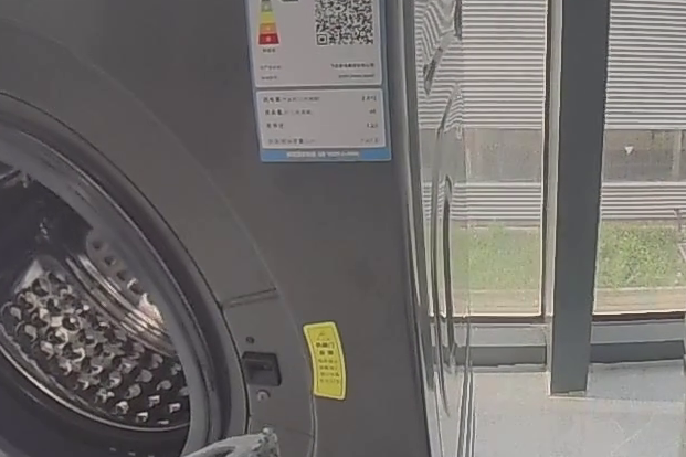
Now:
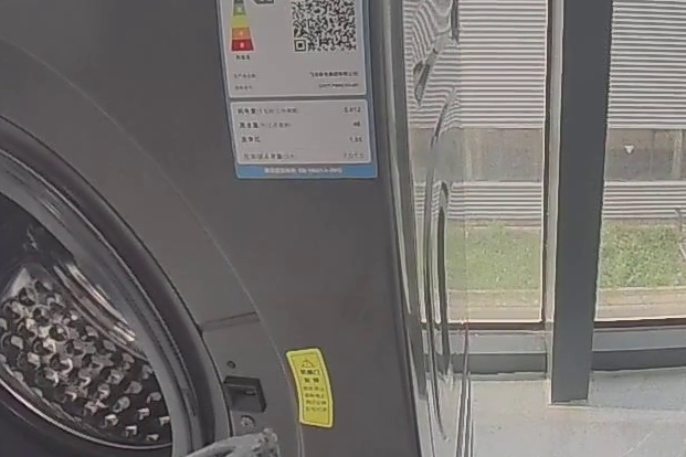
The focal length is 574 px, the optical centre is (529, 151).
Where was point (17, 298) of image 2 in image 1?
[30, 289]
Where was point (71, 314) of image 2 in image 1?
[83, 305]
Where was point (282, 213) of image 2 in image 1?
[302, 196]
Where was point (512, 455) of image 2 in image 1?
[512, 444]
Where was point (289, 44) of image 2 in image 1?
[312, 38]
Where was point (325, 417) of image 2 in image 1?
[338, 389]
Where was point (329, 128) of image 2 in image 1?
[348, 115]
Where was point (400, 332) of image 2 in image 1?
[410, 313]
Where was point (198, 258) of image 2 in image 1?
[221, 239]
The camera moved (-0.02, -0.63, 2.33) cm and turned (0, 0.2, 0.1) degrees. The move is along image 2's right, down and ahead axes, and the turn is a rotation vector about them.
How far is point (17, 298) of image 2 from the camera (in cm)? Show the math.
Match in image 1: (30, 289)
Lens distortion: too large to triangulate
Depth ≈ 45.5 cm
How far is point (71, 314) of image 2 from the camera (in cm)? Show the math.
Match in image 1: (83, 305)
Lens distortion: too large to triangulate
Depth ≈ 47.2 cm
